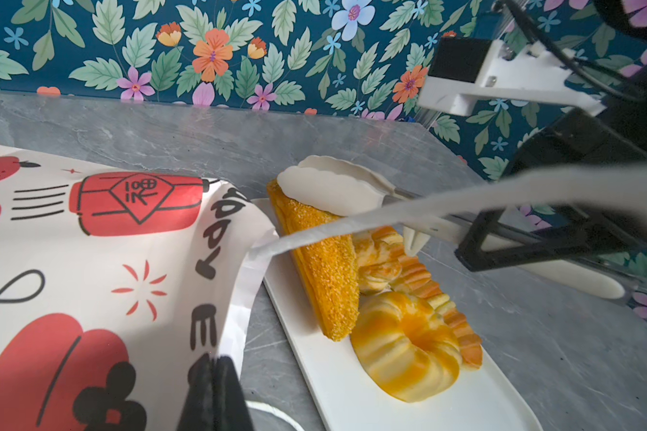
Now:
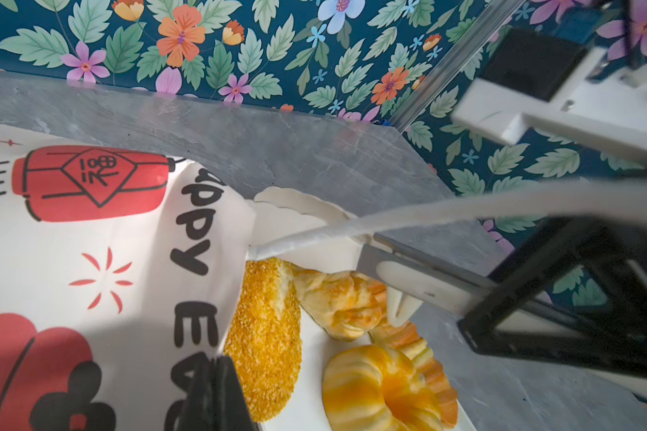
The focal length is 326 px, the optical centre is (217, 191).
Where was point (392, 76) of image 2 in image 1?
[411, 75]
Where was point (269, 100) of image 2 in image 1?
[293, 105]
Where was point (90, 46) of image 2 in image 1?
[139, 69]
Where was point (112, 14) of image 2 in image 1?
[156, 42]
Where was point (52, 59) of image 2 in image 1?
[109, 83]
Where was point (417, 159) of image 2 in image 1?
[445, 151]
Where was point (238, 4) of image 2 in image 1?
[259, 23]
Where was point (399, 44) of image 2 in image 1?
[414, 44]
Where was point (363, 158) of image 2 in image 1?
[386, 151]
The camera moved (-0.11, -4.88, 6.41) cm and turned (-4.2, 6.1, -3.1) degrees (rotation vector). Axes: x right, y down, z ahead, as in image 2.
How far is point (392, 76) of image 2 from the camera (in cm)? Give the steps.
In image 1: (411, 75)
Lens distortion: small, but non-square pixels can throw off triangulation
Estimated depth ≈ 69.0 cm
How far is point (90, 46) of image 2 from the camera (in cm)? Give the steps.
In image 1: (139, 69)
Lens distortion: small, but non-square pixels can throw off triangulation
Estimated depth ≈ 43.2 cm
